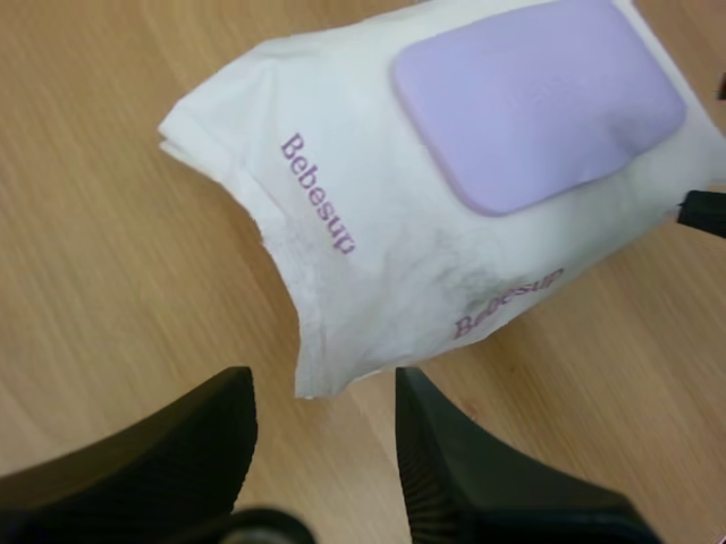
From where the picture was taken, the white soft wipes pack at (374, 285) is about one hundred forty-one millimetres away.
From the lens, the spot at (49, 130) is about one hundred eighty-one millimetres away.
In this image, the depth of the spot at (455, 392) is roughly one hundred ninety-eight millimetres.
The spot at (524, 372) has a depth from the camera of two hundred ten millimetres.
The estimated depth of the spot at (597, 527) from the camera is forty-seven millimetres.
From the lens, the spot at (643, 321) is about two hundred thirty-six millimetres away.
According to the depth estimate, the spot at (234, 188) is one hundred fifty-six millimetres from the camera.
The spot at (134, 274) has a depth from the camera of one hundred seventy-six millimetres.
